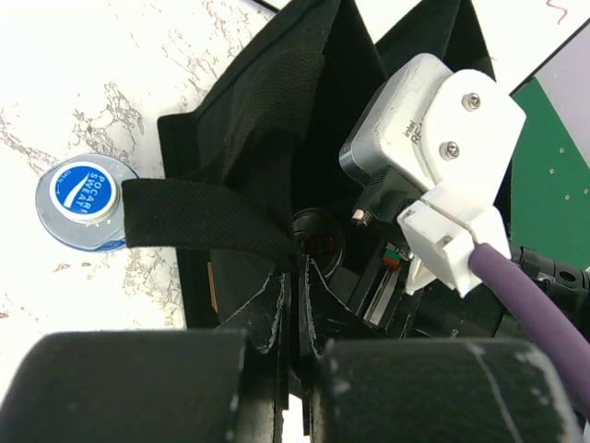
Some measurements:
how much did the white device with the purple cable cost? i can't tell its price from a photo.
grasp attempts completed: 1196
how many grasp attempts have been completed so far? 1196 grasp attempts
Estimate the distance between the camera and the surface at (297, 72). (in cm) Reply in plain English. 14.7 centimeters from the camera.
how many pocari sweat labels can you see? just one
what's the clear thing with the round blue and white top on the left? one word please bottle
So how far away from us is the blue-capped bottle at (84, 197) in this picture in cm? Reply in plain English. I'd say 17.8 centimeters.
